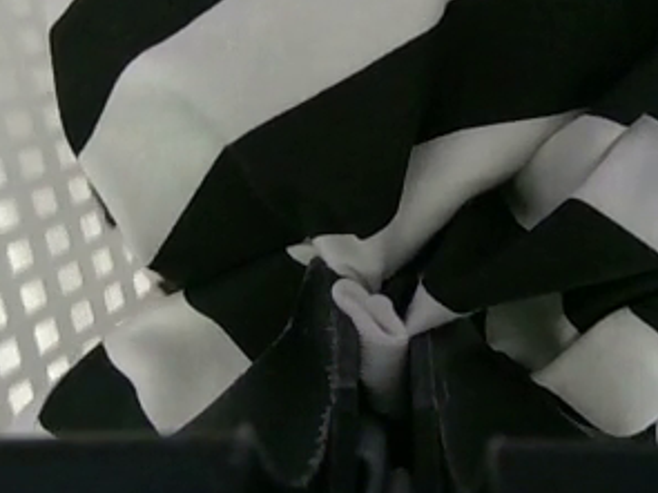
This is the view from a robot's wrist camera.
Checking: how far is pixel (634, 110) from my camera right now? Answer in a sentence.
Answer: It's roughly 11.9 cm from the lens.
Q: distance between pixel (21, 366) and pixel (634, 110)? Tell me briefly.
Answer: 15.3 cm or so.
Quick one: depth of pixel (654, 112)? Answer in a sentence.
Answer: I'd estimate 11.8 cm.
